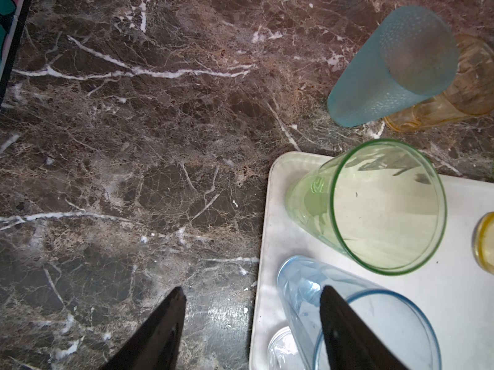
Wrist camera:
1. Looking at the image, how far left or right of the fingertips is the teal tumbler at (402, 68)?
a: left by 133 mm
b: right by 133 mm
b
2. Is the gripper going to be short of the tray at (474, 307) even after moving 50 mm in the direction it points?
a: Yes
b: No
a
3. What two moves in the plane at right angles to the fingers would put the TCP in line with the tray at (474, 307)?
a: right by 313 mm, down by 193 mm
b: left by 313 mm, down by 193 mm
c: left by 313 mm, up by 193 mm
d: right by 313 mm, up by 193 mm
a
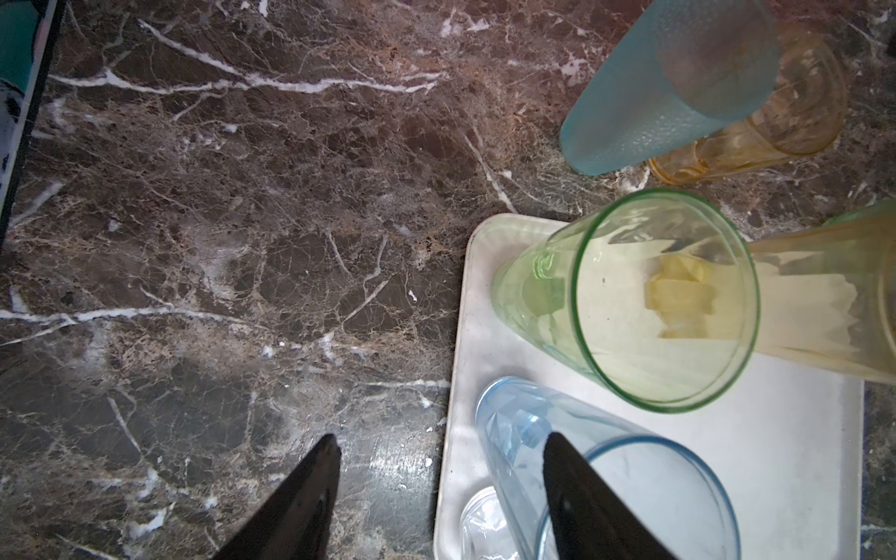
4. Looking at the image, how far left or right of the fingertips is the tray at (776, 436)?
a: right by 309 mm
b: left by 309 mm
a
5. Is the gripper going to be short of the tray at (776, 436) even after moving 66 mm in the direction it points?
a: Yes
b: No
a
